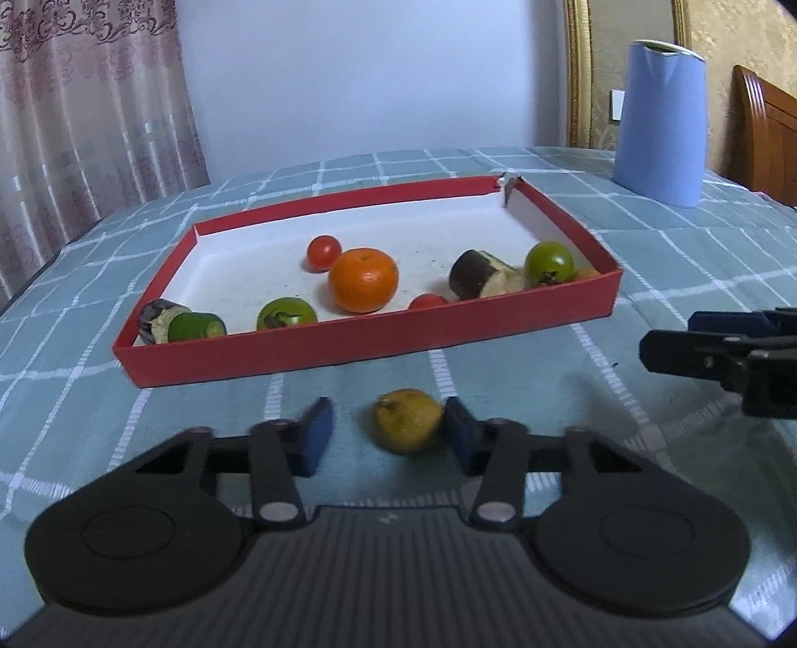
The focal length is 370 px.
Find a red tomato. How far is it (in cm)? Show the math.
Position in the image: (325, 248)
Endpoints: (310, 268), (333, 237)
Span in the image = √((333 − 310)² + (268 − 237)²) = 39 px
True span ≈ 2.9 cm
Distance = focal length × true span / span in the image = 370 × 2.9 / 39 = 27.5 cm
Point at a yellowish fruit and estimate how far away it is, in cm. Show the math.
Position in the image: (408, 414)
Endpoints: (408, 388), (408, 453)
Span in the image = 453 − 388 = 65 px
True span ≈ 2.8 cm
Distance = focal length × true span / span in the image = 370 × 2.8 / 65 = 15.9 cm
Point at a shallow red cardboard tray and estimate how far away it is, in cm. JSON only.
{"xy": [341, 340], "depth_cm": 19.0}
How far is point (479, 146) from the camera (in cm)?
100.9
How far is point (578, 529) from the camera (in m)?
0.051
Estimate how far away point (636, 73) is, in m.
0.338
